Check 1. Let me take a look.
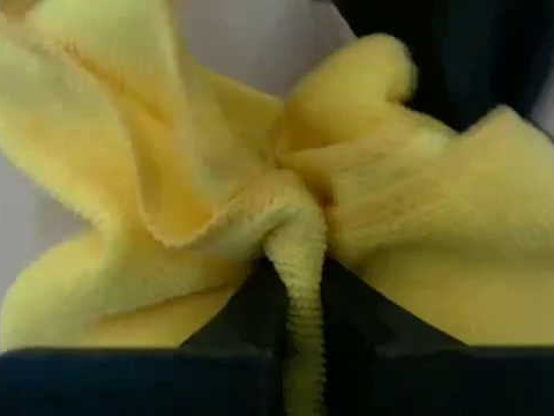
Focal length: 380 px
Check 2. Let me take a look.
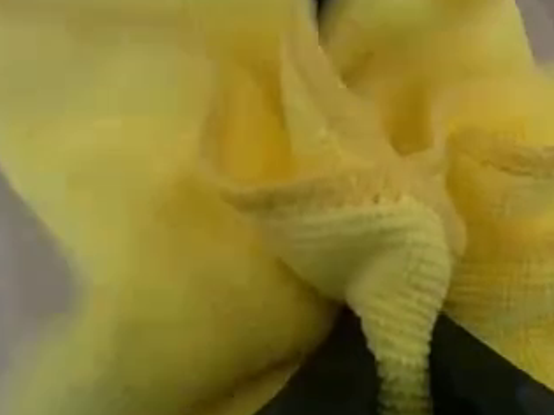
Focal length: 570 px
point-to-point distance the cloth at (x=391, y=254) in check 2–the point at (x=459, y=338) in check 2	17mm.
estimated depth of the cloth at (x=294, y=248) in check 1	93mm.
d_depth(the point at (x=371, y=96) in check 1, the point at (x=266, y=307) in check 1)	43mm.
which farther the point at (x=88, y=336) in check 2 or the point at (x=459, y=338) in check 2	The point at (x=88, y=336) in check 2.
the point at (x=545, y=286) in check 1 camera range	105mm.
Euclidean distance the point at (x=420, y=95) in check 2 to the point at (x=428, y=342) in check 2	62mm.
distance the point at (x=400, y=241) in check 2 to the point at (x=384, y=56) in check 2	62mm.
